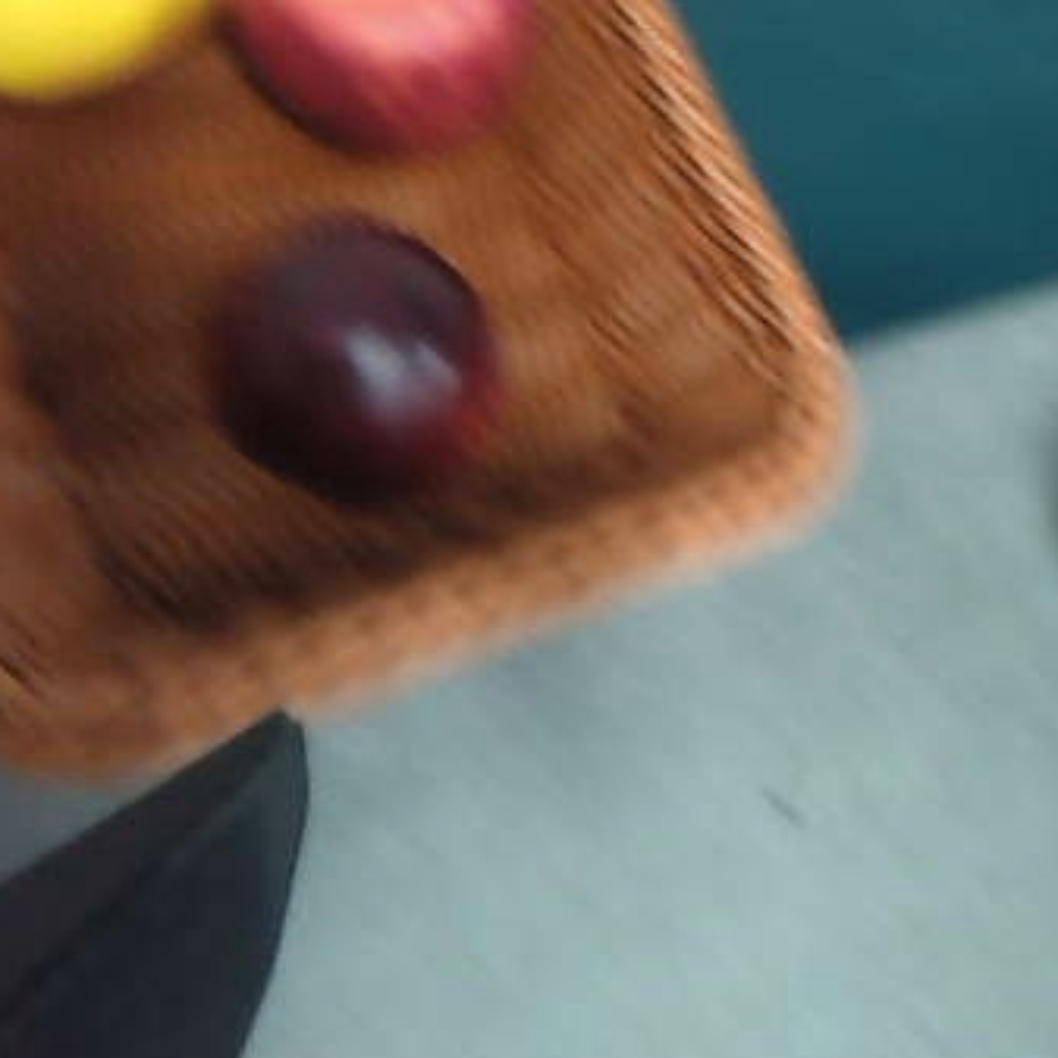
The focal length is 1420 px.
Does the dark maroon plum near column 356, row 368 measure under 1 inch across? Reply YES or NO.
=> NO.
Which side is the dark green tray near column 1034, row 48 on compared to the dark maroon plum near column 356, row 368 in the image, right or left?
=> Right.
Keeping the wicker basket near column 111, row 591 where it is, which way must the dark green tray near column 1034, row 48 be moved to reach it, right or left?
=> Left.
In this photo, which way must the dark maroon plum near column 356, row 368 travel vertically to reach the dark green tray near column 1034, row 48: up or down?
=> Up.
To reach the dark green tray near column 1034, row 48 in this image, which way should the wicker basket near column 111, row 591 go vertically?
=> Up.
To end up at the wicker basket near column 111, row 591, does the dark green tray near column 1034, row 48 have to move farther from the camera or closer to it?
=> Closer.
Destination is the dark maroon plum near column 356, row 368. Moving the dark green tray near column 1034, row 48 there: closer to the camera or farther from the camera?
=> Closer.
